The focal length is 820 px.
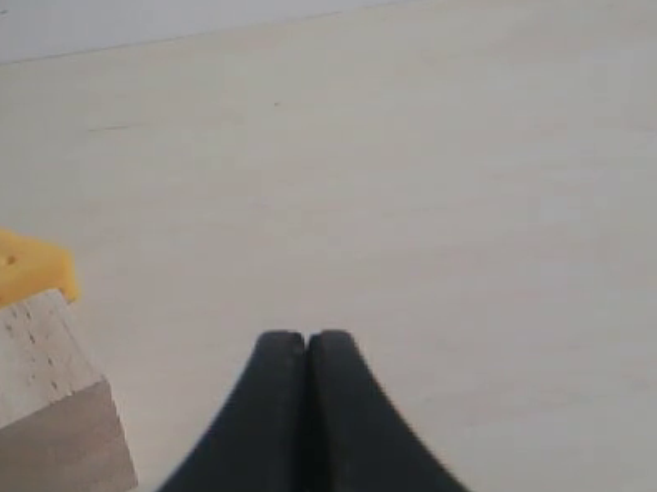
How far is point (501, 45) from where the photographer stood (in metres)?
0.613

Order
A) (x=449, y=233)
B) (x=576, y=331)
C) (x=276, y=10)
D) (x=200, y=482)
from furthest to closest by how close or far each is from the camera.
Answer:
(x=276, y=10) → (x=449, y=233) → (x=576, y=331) → (x=200, y=482)

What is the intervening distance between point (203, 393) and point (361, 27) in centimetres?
38.7

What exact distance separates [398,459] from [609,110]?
487 millimetres

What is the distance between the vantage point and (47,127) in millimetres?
566

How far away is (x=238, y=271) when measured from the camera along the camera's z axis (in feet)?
1.412

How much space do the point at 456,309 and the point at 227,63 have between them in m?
0.314

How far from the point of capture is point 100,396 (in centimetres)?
30.1

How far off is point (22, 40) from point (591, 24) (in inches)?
17.73

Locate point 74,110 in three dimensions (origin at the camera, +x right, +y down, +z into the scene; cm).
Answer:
(-18.5, -9.8, 58.3)

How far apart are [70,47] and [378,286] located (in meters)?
0.383

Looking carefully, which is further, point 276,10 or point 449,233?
point 276,10

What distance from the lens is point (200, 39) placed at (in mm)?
665

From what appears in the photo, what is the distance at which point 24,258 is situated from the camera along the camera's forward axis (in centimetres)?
39.3

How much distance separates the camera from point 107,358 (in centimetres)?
39.0

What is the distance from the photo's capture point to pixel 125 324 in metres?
0.405

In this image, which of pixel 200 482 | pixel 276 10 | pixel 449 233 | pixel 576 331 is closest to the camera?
pixel 200 482

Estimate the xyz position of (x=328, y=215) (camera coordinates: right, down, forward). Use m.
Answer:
(0.000, -0.017, 0.463)

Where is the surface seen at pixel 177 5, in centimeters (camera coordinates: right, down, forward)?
(-12.3, -19.5, 64.8)

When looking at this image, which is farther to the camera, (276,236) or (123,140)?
(123,140)

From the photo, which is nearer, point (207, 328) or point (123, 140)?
point (207, 328)

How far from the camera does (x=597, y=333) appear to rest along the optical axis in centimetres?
38.2

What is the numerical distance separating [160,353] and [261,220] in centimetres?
10.6
